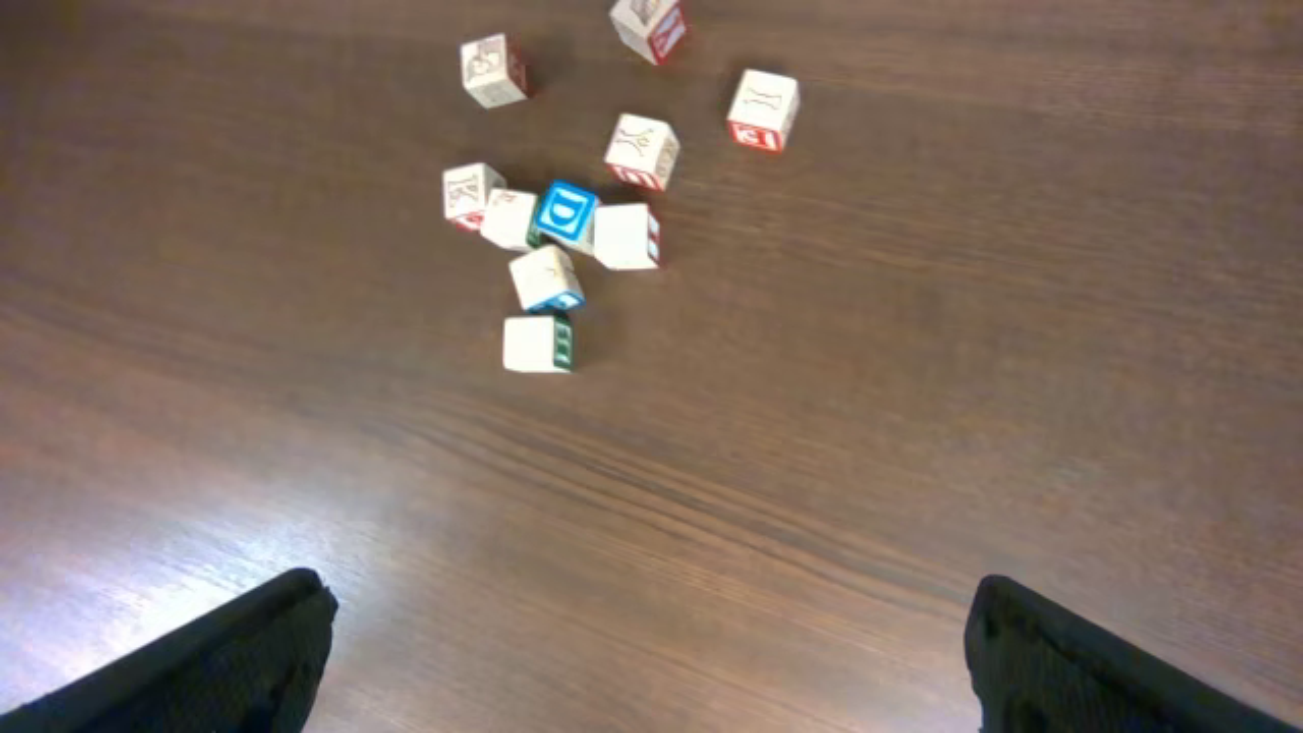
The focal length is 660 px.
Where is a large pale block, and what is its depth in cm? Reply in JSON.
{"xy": [766, 100], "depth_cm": 36.2}
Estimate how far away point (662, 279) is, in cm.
39.9
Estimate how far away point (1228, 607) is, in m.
0.307
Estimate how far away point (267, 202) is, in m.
0.486
